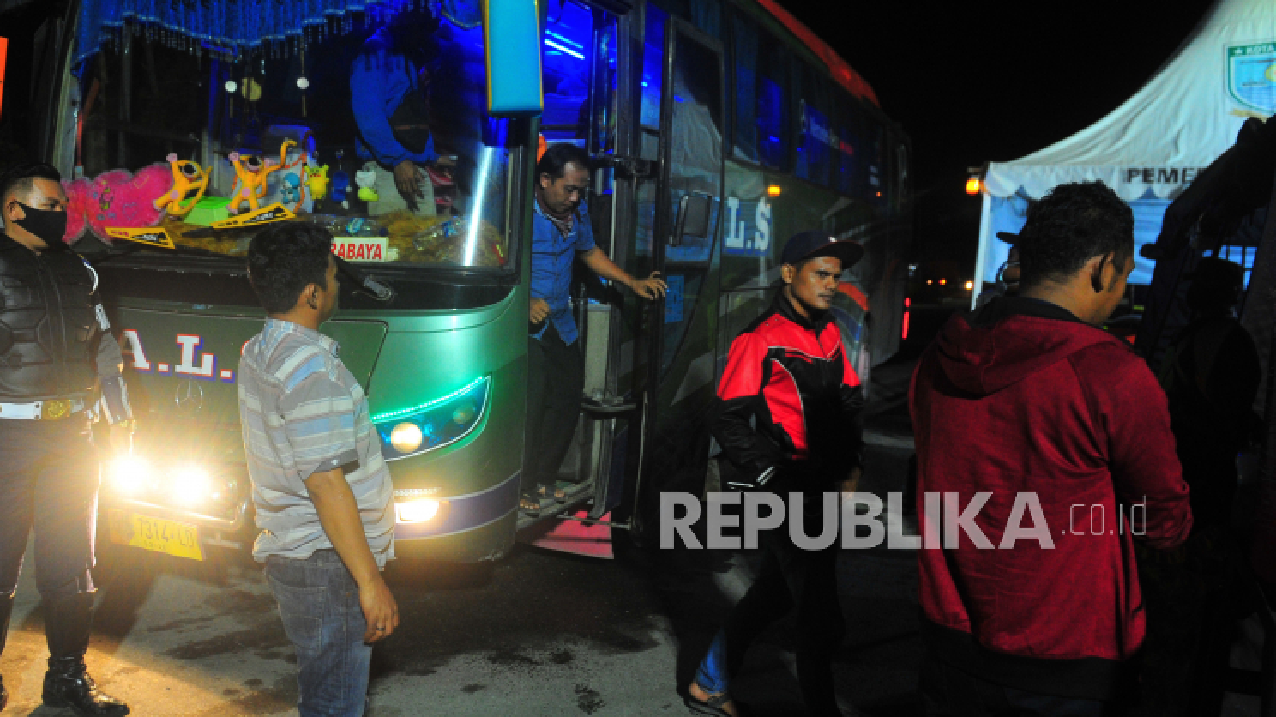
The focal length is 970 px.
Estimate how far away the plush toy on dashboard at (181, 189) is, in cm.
484.0
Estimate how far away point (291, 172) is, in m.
4.703
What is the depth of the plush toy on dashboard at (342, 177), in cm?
462.5
